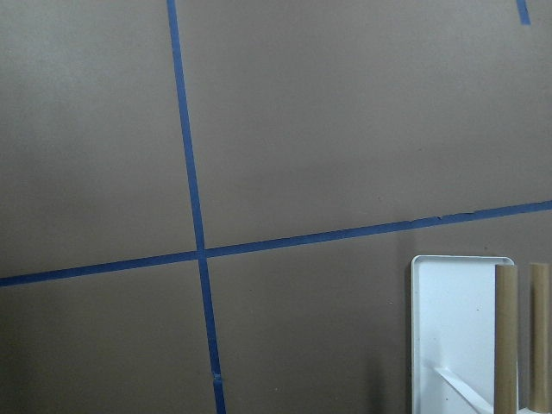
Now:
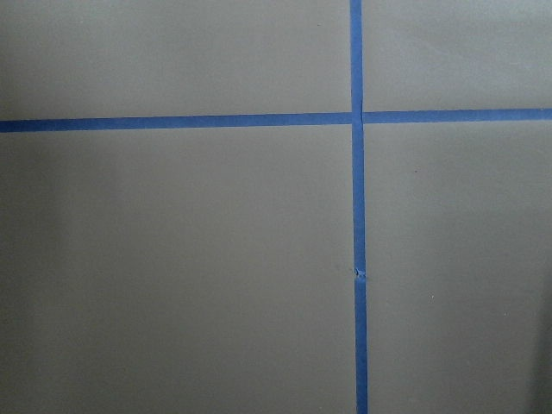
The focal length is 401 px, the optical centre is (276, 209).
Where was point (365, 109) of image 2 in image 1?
[206, 247]
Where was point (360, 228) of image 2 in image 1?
[213, 339]
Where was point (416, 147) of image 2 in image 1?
[248, 271]
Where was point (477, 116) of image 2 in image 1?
[292, 242]
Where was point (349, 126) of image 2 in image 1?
[196, 261]
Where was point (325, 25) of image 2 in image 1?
[171, 189]
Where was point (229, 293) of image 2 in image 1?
[118, 402]
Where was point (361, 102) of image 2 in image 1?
[203, 242]
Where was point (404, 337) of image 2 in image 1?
out of view
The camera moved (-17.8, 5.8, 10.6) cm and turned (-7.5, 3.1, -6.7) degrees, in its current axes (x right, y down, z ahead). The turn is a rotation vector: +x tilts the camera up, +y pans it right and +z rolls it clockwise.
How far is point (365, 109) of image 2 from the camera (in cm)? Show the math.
Match in image 1: (206, 247)
Lens distortion: small
Corrected for the turn = (206, 247) rotated by (7.5, -3.1, 6.7) degrees = (183, 185)
Parallax in x = 183 - 365 = -182 px
Pixels from centre = 183 - 276 = -93 px
Depth = (focal length * move right - pixels from centre * move ahead) / parallax = (401 * (-17.8) - (-93) * 10.6) / (-182) = (-7137.8 - (-985.8)) / (-182) = -6152 / (-182) = 33.8 cm
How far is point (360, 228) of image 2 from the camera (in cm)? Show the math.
Match in image 1: (213, 339)
Lens distortion: small
Corrected for the turn = (213, 339) rotated by (7.5, -3.1, 6.7) degrees = (181, 275)
Parallax in x = 181 - 360 = -179 px
Pixels from centre = 181 - 276 = -95 px
Depth = (focal length * move right - pixels from centre * move ahead) / parallax = (401 * (-17.8) - (-95) * 10.6) / (-179) = (-7137.8 - (-1007)) / (-179) = -6130.8 / (-179) = 34.3 cm
